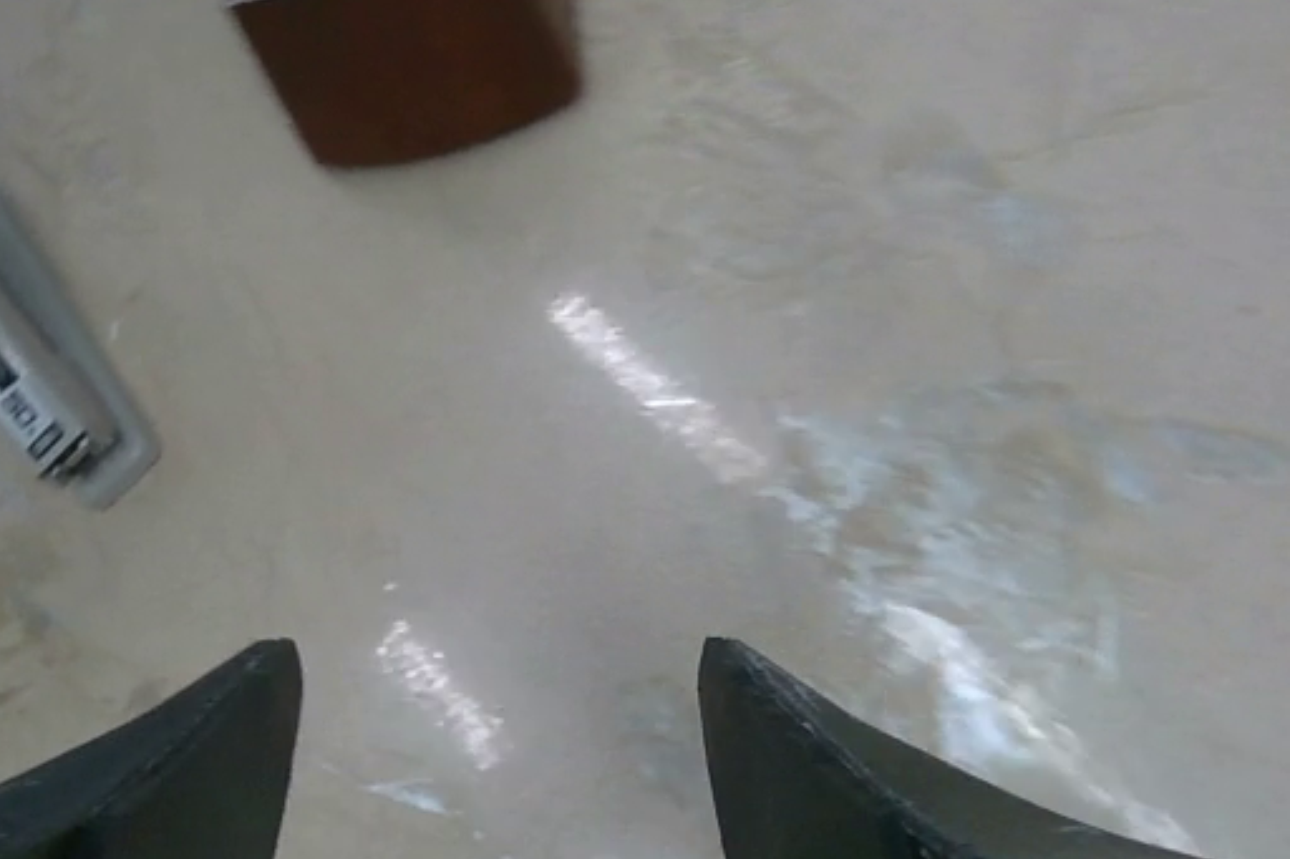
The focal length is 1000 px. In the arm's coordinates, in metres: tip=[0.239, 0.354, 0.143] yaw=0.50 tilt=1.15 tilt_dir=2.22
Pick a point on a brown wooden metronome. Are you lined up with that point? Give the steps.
Brown wooden metronome: at (409, 41)
Where the gripper would land if lowered vertically: (648, 720)
Error right in the picture ≈ -0.049 m
Error up in the picture ≈ 0.183 m
Picture right, in the arm's axes = (cos(yaw), sin(yaw)) = (cos(0.50), sin(0.50)) = (0.878, 0.479)
Picture up, in the arm's axes = (-sin(yaw), cos(yaw)) = (-0.479, 0.878)
Move = error right × picture right + error up × picture up = -0.049 × (0.878, 0.479) + 0.183 × (-0.479, 0.878) = (-0.131, 0.137) m
Target = tip + move = (0.239, 0.354) + (-0.131, 0.137) = (0.108, 0.491) m
Length of the move = √((-0.131)² + 0.137²) = 0.190 m
Lined up (within 0.02 m)? 0.190 ≥ 0.02, so no
